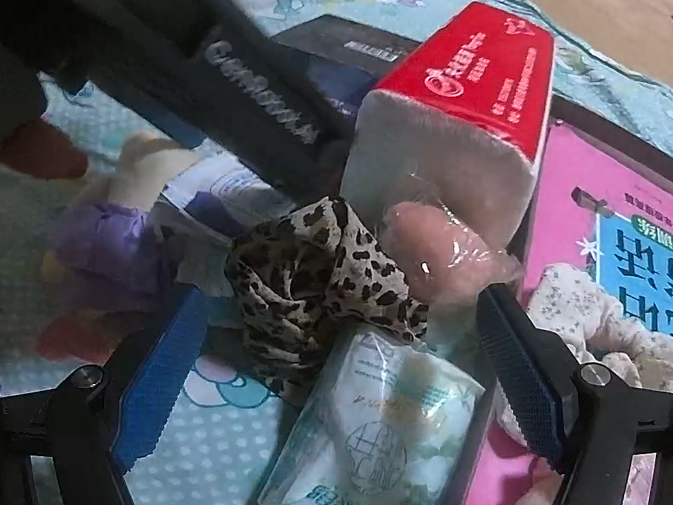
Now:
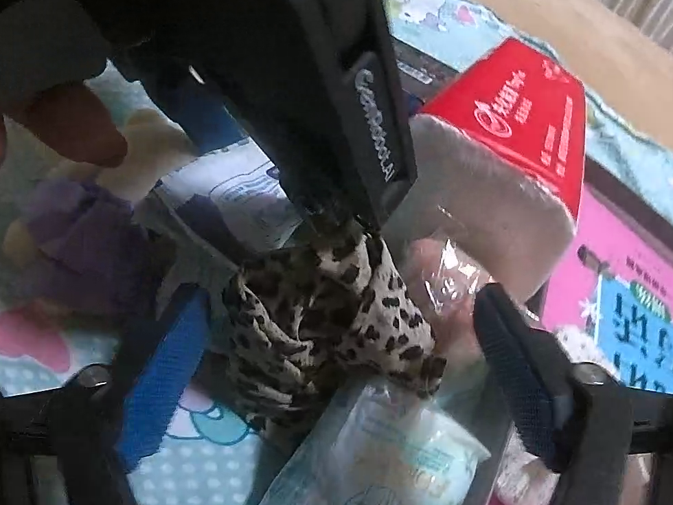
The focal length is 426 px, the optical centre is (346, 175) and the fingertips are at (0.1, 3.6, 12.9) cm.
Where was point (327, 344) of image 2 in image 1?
[319, 301]
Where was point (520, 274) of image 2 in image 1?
[494, 221]
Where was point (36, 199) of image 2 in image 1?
[61, 225]
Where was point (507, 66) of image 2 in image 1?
[466, 31]
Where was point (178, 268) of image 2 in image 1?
[189, 259]
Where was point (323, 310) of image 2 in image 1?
[309, 271]
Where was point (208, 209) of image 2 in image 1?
[211, 202]
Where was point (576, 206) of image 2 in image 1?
[534, 149]
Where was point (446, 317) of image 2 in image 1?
[433, 274]
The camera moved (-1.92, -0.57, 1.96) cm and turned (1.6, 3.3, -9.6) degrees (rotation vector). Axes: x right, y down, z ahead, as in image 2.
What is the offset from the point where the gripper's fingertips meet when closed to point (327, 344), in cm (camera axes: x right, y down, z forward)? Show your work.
Match in image 1: (319, 301)
Lens distortion: small
Corrected for the turn = (319, 301) rotated by (-1.6, -3.3, 9.6) degrees = (272, 306)
Disparity in x = 272 - 327 = -55 px
Pixels from centre = 272 - 346 = -74 px
Depth = (focal length · move right - pixels from centre · move ahead) / disparity = (426 · (-1.92) - (-74) · 1.96) / (-55) = (-817.92 - (-145.04)) / (-55) = -672.88 / (-55) = 12.2 cm
Right of the camera ≈ -0.6 cm
Down from the camera ≈ 5.1 cm
Offset = (right, down, depth) - fingertips = (-0.6, 5.1, 12.2) - (0.1, 3.6, 12.9) = (-0.7, 1.5, -0.7) cm
Between the fingers? maybe
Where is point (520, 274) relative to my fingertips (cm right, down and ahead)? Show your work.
Match in image 1: (494, 221)
Lens distortion: too large to triangulate
Depth ≈ 14.3 cm
Right of the camera ≈ 6.3 cm
Down from the camera ≈ 3.6 cm
Offset = (right, down, depth) - fingertips = (6.3, 3.6, 14.3) - (0.1, 3.6, 12.9) = (6.2, 0.0, 1.4) cm
Between the fingers? no
